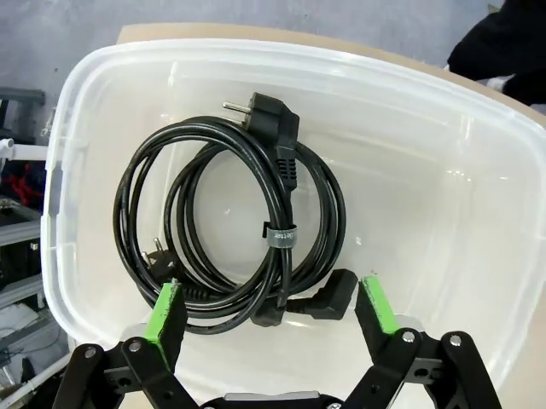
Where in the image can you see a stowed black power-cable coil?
[277,231]

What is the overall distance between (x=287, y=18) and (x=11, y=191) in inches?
63.84

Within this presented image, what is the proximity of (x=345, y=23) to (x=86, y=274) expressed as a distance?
121.0 centimetres

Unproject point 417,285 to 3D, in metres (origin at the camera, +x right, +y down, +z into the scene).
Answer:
(0.128, 0.067, 0.248)

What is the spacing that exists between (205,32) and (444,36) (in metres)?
1.152

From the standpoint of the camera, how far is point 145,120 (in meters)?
0.255

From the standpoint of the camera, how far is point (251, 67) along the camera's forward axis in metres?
0.168

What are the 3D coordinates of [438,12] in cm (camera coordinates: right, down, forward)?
(68.2, -81.2, 95.2)

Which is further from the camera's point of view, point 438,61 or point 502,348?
point 438,61

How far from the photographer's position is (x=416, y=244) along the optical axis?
0.245m

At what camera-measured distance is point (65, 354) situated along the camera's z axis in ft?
4.504

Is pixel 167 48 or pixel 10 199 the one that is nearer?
pixel 167 48

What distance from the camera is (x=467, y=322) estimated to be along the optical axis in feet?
0.612

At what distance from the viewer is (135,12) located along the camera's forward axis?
1237 millimetres

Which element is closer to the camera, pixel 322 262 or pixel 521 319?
pixel 521 319

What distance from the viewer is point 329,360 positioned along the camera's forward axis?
0.902 feet

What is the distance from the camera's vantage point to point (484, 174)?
0.640 ft

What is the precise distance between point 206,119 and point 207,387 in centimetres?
28.1
